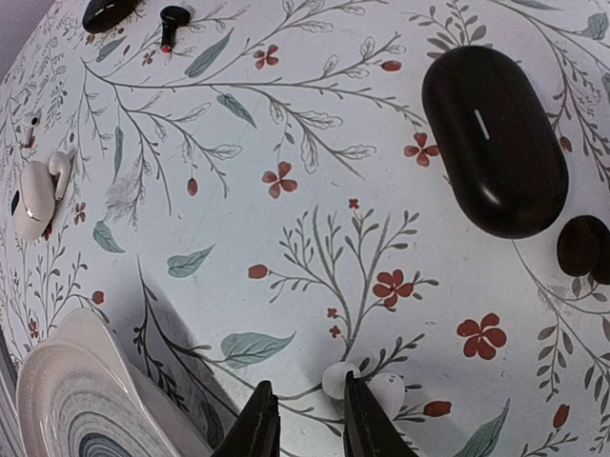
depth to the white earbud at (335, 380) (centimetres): 10.4
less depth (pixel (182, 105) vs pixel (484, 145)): pixel (484, 145)
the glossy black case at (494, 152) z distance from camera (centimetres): 8.0
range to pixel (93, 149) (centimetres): 16.8
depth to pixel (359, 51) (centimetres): 12.2
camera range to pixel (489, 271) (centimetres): 9.6
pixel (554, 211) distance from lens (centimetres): 7.7
